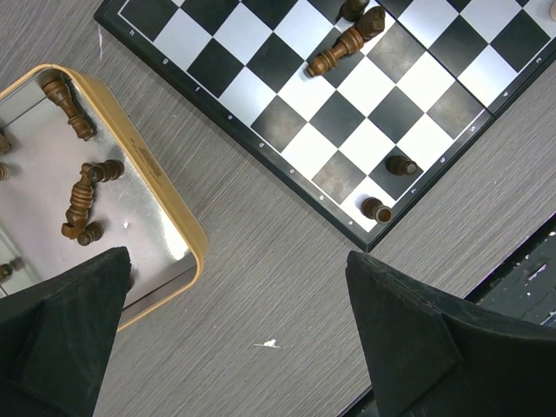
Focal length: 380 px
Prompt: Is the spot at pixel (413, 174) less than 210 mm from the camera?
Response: no

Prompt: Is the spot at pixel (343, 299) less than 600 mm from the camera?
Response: yes

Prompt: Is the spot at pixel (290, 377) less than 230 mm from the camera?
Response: no

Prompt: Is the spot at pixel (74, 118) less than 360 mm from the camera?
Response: yes

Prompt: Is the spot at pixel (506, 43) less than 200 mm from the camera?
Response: no

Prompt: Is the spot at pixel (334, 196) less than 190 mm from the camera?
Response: no

